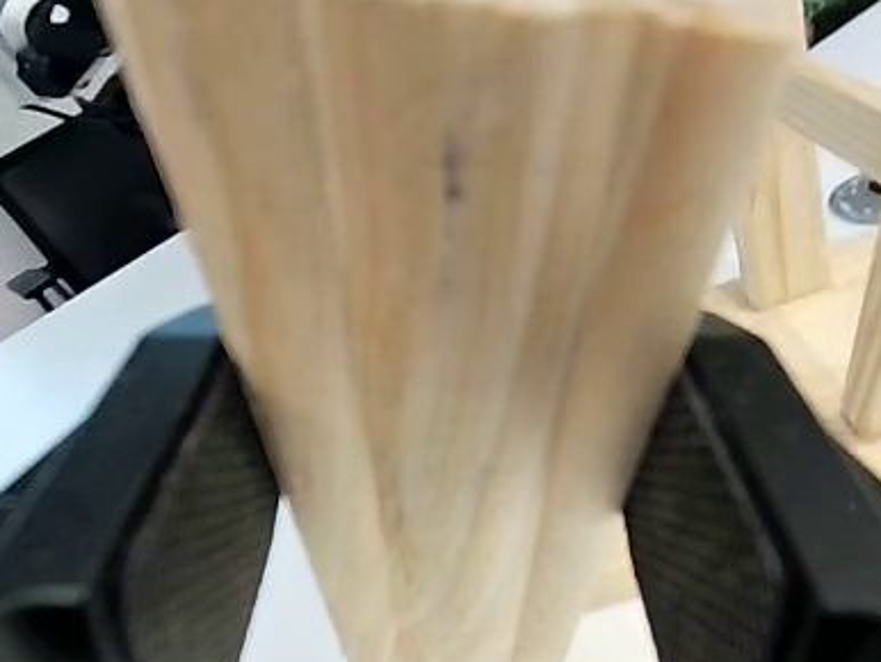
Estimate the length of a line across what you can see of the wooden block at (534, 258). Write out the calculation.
Actual size ≈ 4.9 cm
Edges: (243, 369), (747, 178)
Size in the image = √((747 − 243)² + (369 − 178)²) = 539 px
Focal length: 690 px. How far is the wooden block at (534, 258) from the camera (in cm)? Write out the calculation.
Depth = focal length × actual size ÷ size in the image = 690 × 4.9 ÷ 539 = 6.3 cm
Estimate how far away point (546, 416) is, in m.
0.069
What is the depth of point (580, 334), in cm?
6.3
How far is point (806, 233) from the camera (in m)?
0.305
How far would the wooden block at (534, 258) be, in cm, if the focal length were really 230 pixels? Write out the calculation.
Depth = focal length × actual size ÷ size in the image = 230 × 4.9 ÷ 539 = 2.1 cm
